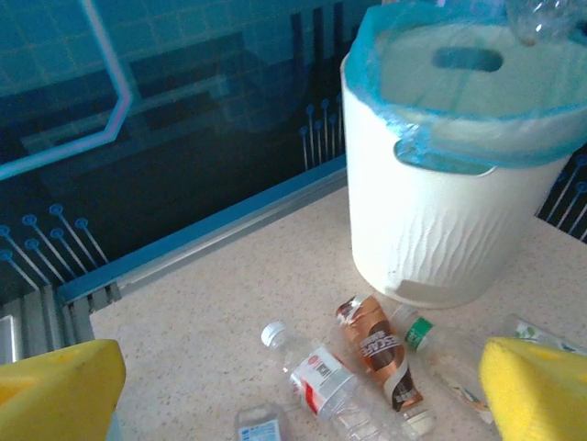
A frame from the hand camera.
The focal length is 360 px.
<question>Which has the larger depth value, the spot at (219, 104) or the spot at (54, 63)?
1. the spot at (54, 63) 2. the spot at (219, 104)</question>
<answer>2</answer>
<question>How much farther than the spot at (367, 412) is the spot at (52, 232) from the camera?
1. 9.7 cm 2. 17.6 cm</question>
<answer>2</answer>
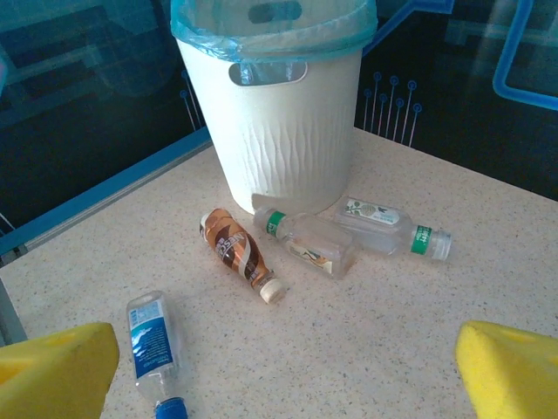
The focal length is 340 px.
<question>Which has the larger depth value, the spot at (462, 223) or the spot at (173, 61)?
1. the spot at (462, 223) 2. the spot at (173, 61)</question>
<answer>2</answer>
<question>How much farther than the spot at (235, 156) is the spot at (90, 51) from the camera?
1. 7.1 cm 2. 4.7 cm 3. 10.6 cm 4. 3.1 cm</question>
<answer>3</answer>
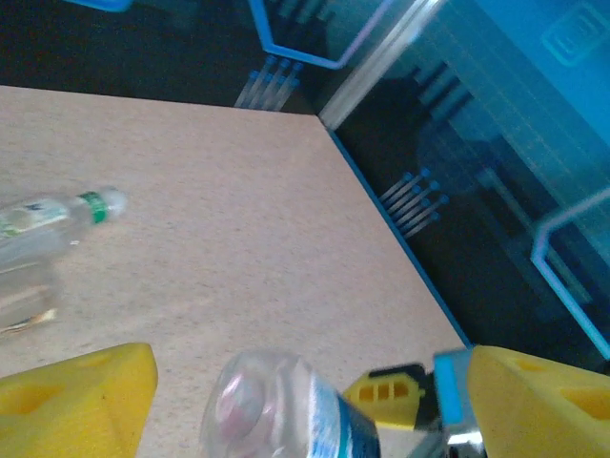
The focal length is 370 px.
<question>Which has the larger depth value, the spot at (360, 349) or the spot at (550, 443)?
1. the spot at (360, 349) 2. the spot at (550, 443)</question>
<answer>1</answer>
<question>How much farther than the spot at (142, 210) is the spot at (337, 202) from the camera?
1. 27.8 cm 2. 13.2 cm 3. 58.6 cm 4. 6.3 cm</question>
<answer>1</answer>
